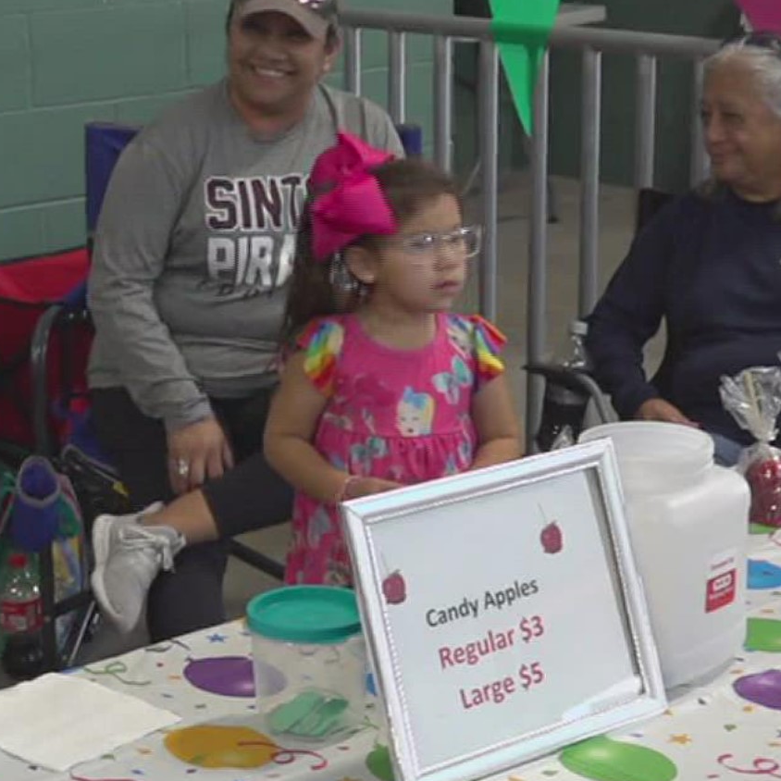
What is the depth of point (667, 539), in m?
1.64
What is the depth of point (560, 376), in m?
3.05
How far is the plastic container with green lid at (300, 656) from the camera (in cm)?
154.1
